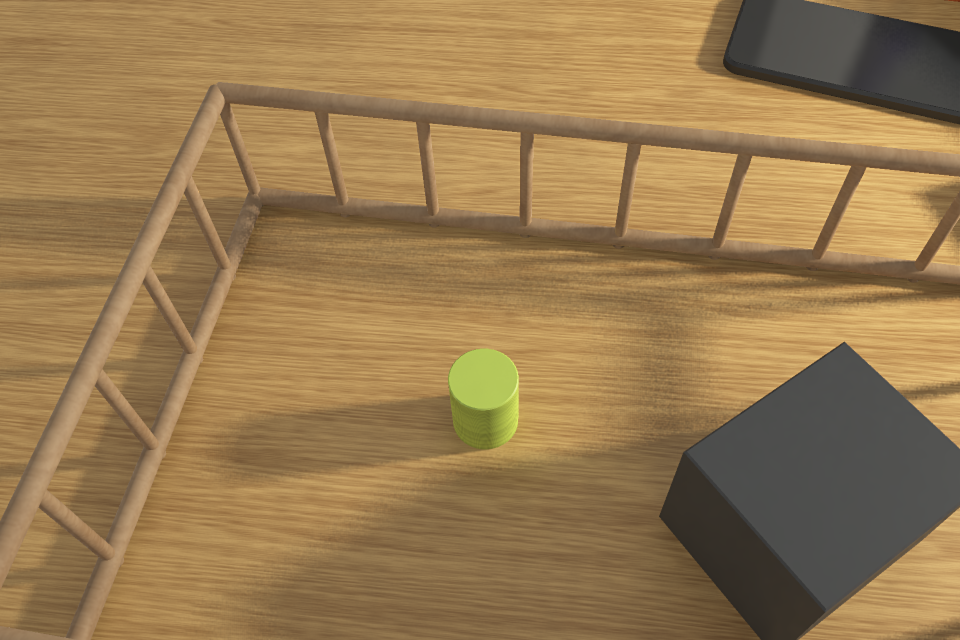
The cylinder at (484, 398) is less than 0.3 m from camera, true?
No
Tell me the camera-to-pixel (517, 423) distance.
About 0.397 m
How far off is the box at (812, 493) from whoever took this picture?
About 0.309 m
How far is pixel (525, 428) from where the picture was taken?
About 0.399 m
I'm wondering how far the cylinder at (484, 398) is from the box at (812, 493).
About 0.130 m
